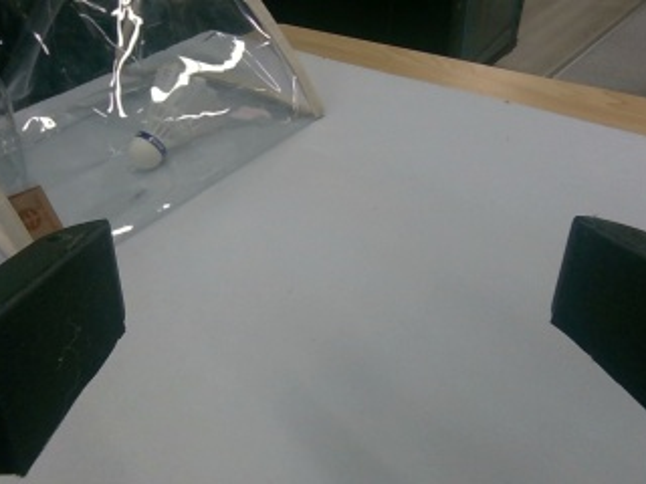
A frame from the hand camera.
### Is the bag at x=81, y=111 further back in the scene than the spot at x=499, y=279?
yes

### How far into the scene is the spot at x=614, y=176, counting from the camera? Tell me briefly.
The spot at x=614, y=176 sits about 28 centimeters away.

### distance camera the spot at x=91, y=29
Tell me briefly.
About 39 centimeters from the camera.

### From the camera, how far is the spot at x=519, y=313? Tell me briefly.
The camera is 22 centimeters from the spot at x=519, y=313.

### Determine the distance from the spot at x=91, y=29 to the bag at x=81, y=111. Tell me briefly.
Best guess: 8 centimeters.

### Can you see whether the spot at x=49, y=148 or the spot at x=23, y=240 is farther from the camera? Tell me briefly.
The spot at x=49, y=148, I'd say.

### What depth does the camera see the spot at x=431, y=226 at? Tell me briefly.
It's 27 centimeters away.

